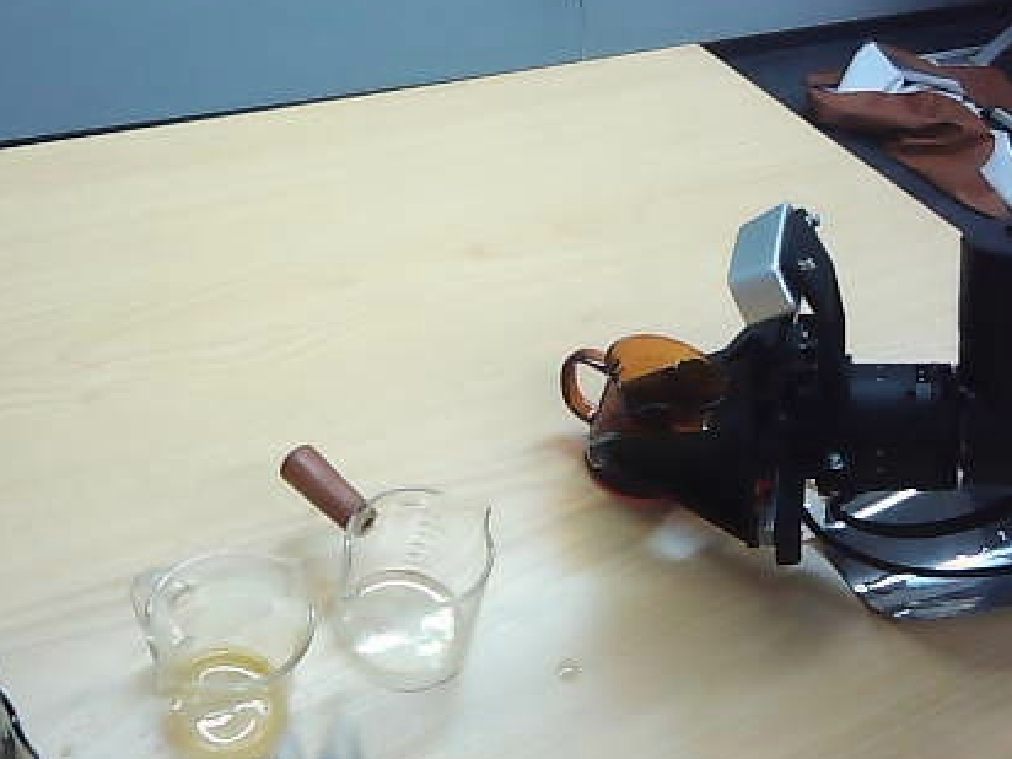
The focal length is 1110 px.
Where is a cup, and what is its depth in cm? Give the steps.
Location: (224, 617)
Edge pixels: (156, 677), (311, 639)
Size in the image = √((311 − 156)² + (677 − 639)²) = 160 px
Real size ≈ 6.4 cm
Depth = focal length × real size ÷ size in the image = 1110 × 6.4 ÷ 160 = 44.4 cm
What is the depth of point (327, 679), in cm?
45.4
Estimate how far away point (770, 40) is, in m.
2.786
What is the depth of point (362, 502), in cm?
47.0
